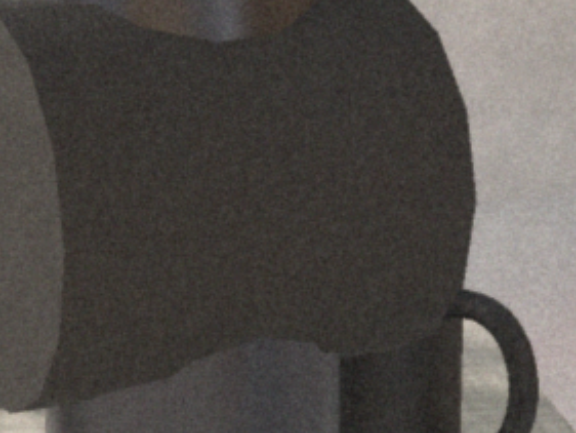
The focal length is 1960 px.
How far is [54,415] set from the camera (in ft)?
1.66

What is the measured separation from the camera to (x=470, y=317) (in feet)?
2.09

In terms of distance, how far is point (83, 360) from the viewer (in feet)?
1.51

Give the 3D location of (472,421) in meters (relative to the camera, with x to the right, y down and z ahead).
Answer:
(0.071, 0.079, 0.753)

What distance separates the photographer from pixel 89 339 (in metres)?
0.45

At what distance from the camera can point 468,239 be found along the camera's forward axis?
493 millimetres

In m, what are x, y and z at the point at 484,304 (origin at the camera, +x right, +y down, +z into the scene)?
(0.064, 0.029, 0.634)

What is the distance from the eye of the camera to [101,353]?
18.11 inches

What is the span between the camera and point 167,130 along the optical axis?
453 mm

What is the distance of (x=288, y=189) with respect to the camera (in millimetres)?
465

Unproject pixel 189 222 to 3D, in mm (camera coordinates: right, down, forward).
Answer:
(-23, 1, 454)

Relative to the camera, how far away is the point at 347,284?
0.48 meters
